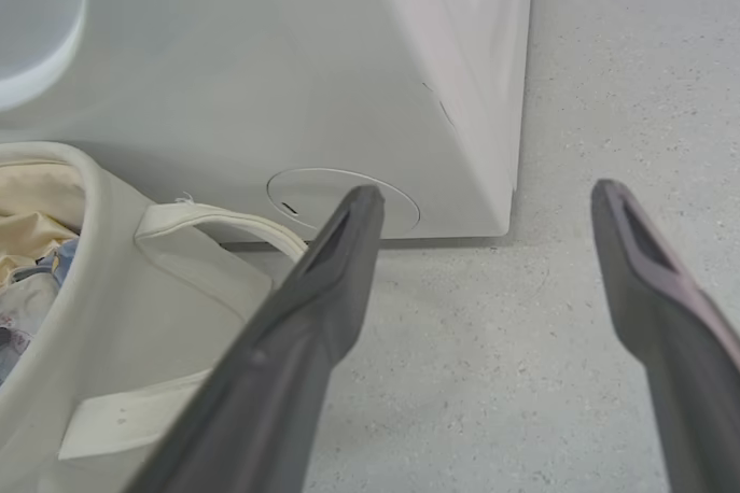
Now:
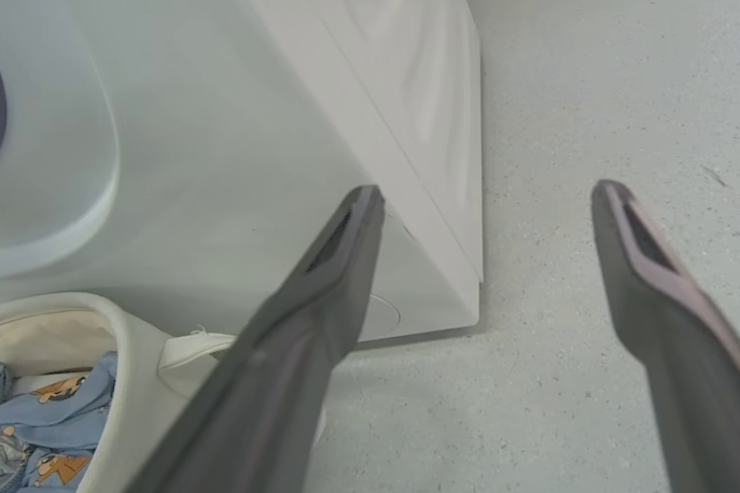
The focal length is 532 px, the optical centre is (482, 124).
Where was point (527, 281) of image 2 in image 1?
[565, 194]
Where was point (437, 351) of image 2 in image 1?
[457, 257]
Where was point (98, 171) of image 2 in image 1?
out of view
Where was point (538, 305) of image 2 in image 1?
[576, 221]
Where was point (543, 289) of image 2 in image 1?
[583, 204]
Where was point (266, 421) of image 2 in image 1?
on the gripper
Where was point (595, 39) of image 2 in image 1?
out of view
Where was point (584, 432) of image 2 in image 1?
[617, 366]
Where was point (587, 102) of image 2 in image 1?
[654, 4]
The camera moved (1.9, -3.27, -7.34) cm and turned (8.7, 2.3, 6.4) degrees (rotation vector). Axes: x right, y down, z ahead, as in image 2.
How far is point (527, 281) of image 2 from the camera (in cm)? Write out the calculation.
Match in image 1: (565, 194)
Lens distortion: small
Corrected for the turn = (565, 194) rotated by (-8.7, -2.3, -6.4) degrees = (558, 269)
Disparity in x = 558 - 527 = 31 px
Pixels from centre = 558 - 482 = 76 px
Depth = (focal length * move right - pixels from centre * move ahead) / disparity = (532 * 1.9 - 76 * (-7.34)) / 31 = (1010.8 - (-557.84)) / 31 = 1568.64 / 31 = 50.6 cm
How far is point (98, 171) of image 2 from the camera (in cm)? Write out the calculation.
Match in image 1: out of view, so can't triangulate
Depth by eye: about 32.9 cm
